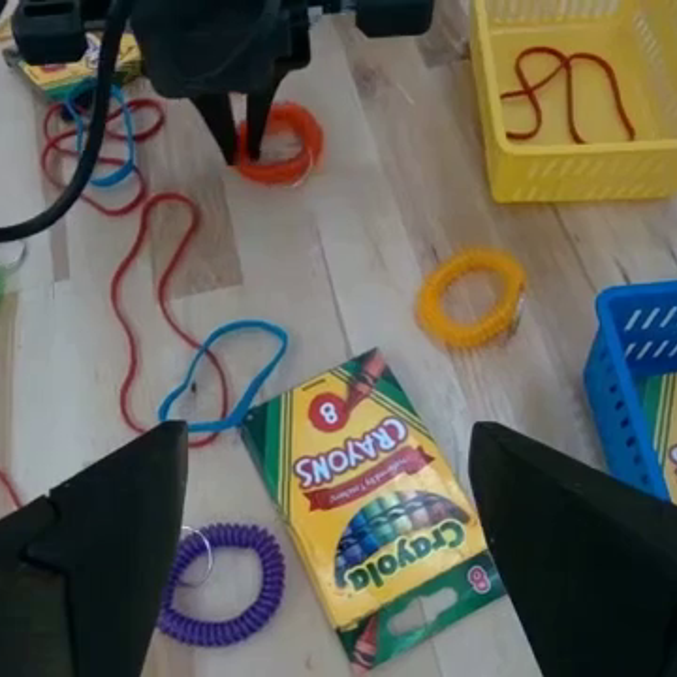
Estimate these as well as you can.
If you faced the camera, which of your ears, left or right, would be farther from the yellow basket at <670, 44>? right
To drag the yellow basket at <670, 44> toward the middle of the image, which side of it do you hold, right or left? left
